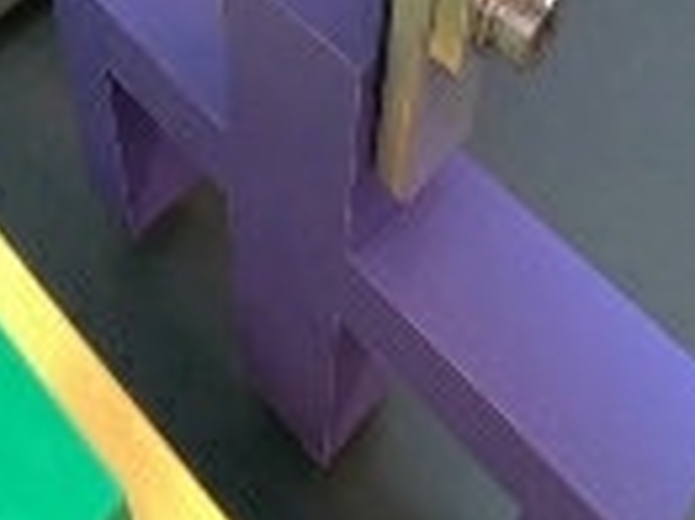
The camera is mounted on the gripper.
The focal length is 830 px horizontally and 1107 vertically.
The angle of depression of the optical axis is 53 deg.
